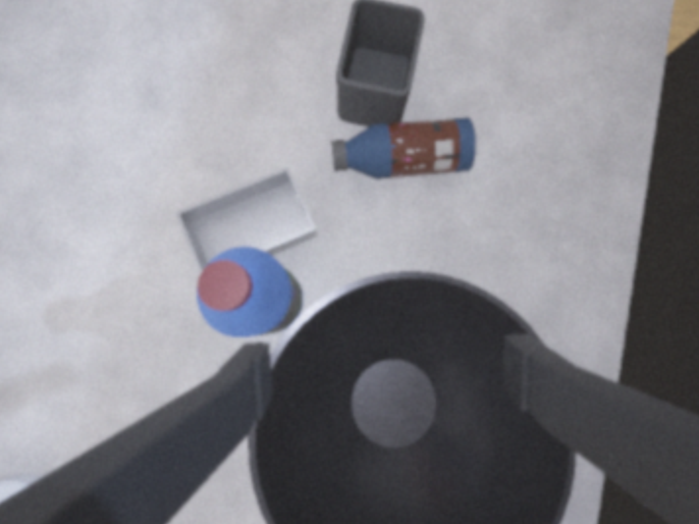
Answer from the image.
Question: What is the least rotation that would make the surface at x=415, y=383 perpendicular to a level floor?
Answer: about 89 degrees

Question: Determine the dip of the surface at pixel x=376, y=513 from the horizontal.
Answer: about 51 degrees

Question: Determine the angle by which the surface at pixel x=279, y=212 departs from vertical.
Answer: about 90 degrees

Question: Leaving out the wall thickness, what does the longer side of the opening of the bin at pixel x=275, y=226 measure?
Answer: about 10.6 centimeters

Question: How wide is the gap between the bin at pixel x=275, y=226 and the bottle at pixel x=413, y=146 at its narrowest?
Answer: about 3.9 centimeters

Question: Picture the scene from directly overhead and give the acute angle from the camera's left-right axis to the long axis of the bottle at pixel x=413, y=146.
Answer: about 6 degrees

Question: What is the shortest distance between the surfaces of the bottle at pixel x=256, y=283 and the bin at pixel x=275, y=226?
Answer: about 0.7 centimeters

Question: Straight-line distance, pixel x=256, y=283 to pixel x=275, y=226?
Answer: about 15.4 centimeters

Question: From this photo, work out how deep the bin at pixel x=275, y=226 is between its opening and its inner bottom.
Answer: about 3.0 centimeters

